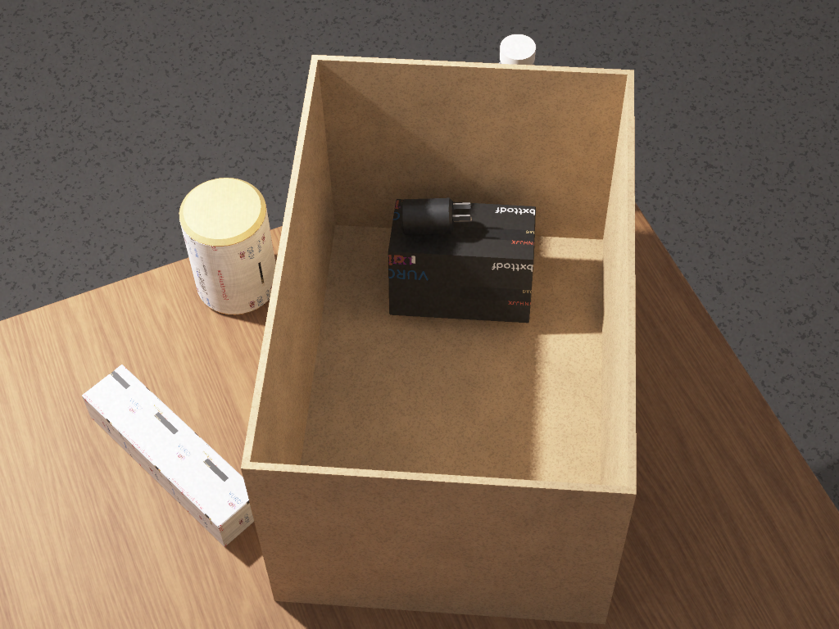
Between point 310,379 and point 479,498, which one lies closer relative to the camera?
point 479,498

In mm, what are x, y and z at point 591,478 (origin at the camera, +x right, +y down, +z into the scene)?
(143, 136, 1171)

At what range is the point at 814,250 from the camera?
7.121 feet

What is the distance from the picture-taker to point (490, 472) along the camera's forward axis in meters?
1.18

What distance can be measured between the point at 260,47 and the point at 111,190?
0.38m

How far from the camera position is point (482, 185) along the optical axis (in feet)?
4.14

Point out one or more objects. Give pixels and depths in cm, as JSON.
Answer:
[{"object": "can", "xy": [229, 245], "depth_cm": 118.6}, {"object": "box", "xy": [171, 454], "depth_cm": 115.2}]

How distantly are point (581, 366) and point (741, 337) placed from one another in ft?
2.99

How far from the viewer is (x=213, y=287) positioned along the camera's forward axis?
123.8 centimetres

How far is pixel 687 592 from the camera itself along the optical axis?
3.663ft

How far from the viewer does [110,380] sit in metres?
1.19

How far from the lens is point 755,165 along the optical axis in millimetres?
2268

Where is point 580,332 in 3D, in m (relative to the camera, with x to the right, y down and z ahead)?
(0.142, 0.016, 1.254)

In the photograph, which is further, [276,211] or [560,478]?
[276,211]

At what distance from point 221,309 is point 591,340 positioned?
1.083ft

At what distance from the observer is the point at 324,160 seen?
4.006 feet

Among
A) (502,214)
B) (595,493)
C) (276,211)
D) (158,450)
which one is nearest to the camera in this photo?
(595,493)

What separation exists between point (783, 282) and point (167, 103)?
104.2 cm
